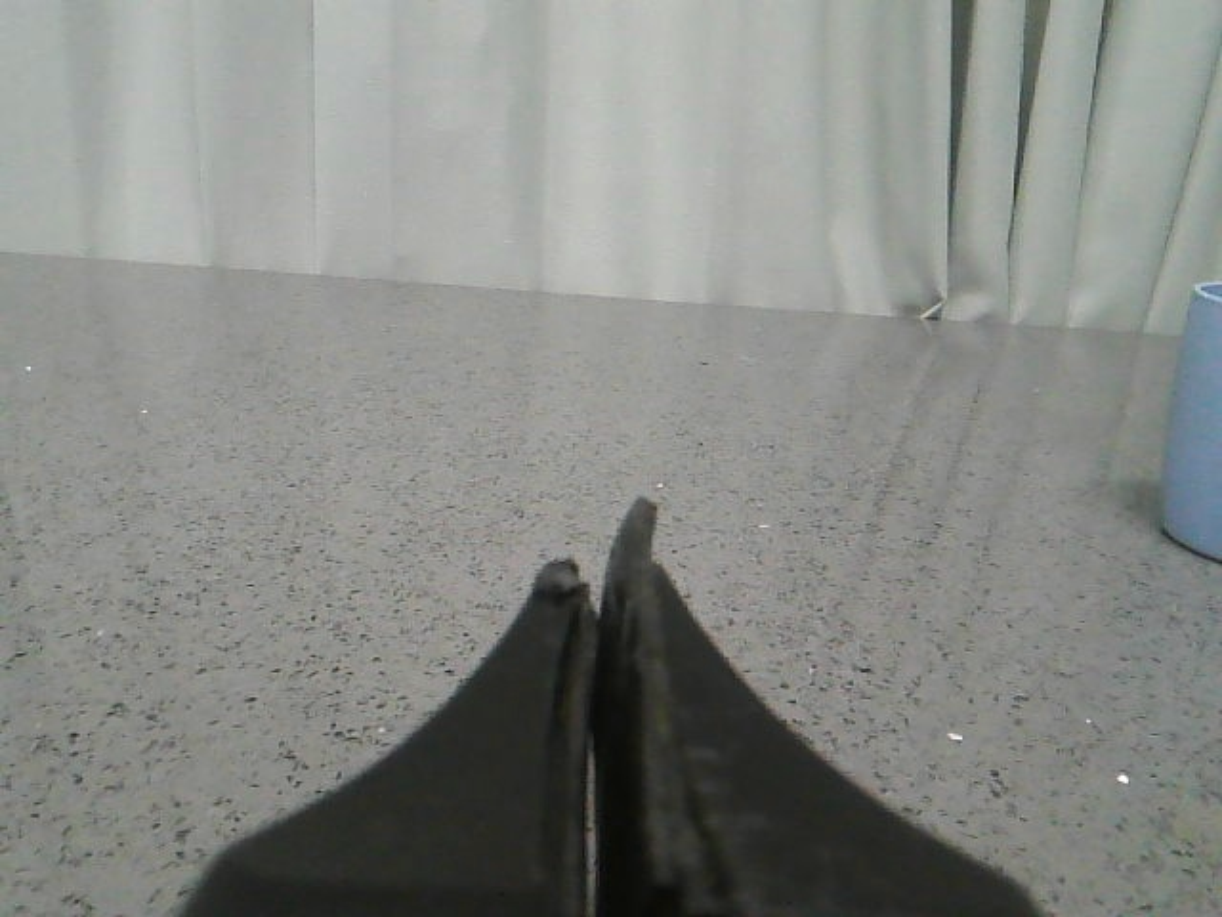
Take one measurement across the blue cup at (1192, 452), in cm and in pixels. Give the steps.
Actual span ~ 10.3 cm
Opposite edges: (1192, 300), (1192, 549)
Span in pixels = 549 - 300 = 249 px
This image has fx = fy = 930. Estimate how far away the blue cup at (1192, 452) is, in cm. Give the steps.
Depth = focal length * actual span / span in pixels = 930 * 10.3 / 249 = 38.5 cm
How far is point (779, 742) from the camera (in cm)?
7.9
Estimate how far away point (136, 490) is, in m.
0.38
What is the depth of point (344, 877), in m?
0.06
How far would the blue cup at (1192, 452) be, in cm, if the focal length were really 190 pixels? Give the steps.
Depth = focal length * actual span / span in pixels = 190 * 10.3 / 249 = 7.9 cm
